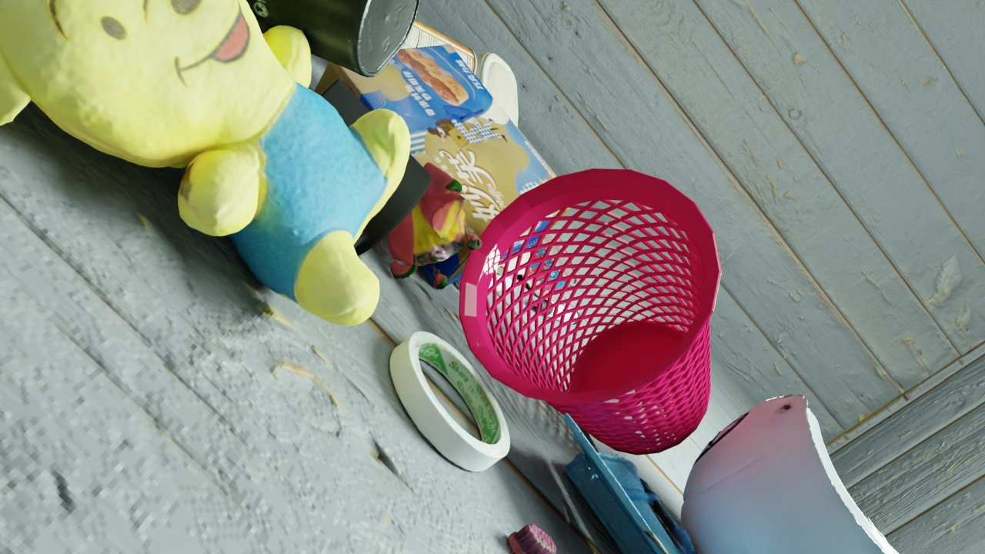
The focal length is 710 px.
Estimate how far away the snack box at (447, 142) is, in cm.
63.4
